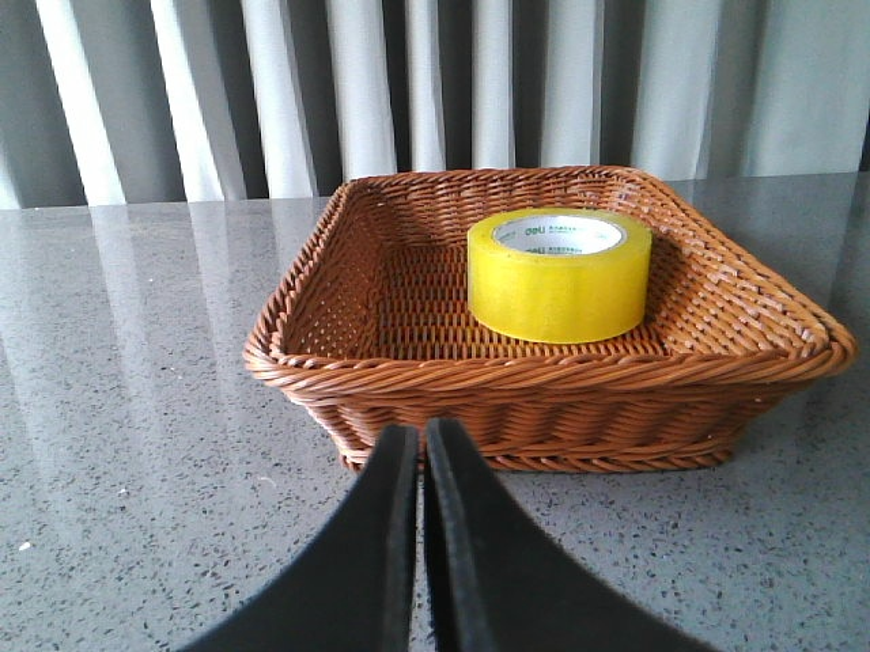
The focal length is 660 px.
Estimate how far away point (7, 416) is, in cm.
36.3
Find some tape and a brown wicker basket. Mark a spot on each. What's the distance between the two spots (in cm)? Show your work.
Tape: pixel (558, 275), depth ≈ 36.1 cm
Brown wicker basket: pixel (367, 336), depth ≈ 40.0 cm
Gap in the image plane ≈ 11.3 cm
Depth gap = 40.0 − 36.1 = 3.9 cm
Distance = √(gap in the image plane² + depth gap²) = √(11.3² + 3.9²) = 12.0 cm
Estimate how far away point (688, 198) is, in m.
0.702
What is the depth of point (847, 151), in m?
0.763
